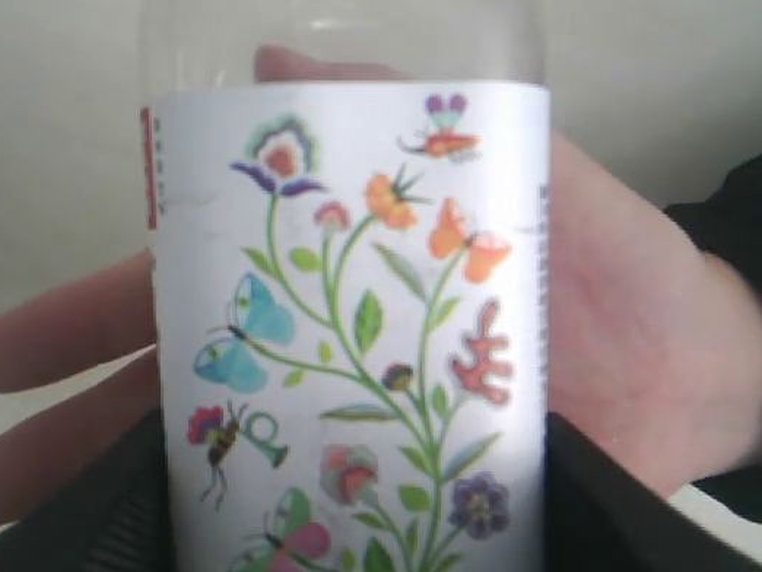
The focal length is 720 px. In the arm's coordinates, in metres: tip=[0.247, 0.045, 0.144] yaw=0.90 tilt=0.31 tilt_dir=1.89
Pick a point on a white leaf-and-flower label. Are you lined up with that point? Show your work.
White leaf-and-flower label: at (356, 364)
Where the gripper would land: (362, 465)
Gap right in the image ≈ -0.007 m
Gap up in the image ≈ 0.024 m
Image right, in the arm's axes = (cos(yaw), sin(yaw)) = (cos(0.90), sin(0.90)) = (0.622, 0.783)
Image up, in the arm's axes = (-sin(yaw), cos(yaw)) = (-0.783, 0.622)
Move = gap right × image right + gap up × image up = -0.007 × (0.622, 0.783) + 0.024 × (-0.783, 0.622) = (-0.023, 0.009) m
Target = tip + move = (0.247, 0.045) + (-0.023, 0.009) = (0.224, 0.054) m
Distance to move = √((-0.023)² + 0.009²) = 0.025 m
Lined up (within 0.02 m)? 0.025 ≥ 0.02, so no
